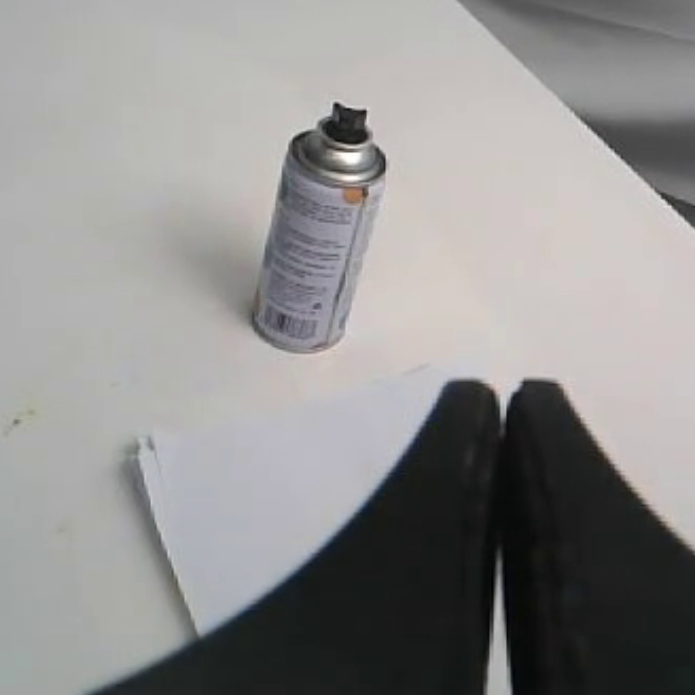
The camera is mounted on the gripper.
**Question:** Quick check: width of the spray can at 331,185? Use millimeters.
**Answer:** About 54 mm.

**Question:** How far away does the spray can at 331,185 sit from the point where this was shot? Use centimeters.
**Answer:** Looks like 57.0 cm.

